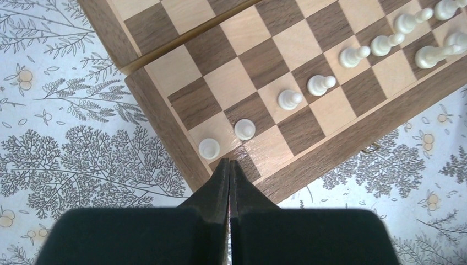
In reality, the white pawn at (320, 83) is 0.014 metres wide.
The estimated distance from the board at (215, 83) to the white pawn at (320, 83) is 0.079 metres.
